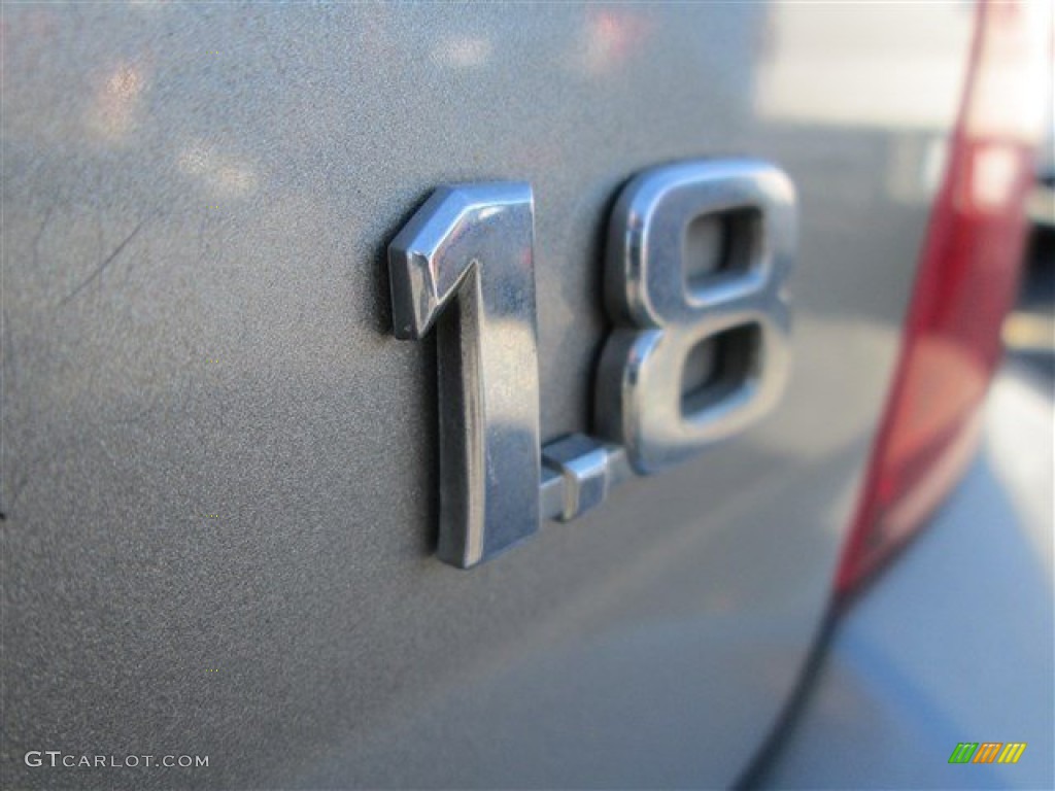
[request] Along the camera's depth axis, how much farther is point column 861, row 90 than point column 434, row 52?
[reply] 0.047 metres.
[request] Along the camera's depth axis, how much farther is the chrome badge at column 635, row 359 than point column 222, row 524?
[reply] 0.025 metres.
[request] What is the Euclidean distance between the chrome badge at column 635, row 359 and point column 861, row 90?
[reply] 0.052 metres.
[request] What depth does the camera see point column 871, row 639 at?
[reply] 0.200 metres.
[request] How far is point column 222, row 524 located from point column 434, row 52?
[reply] 0.047 metres.
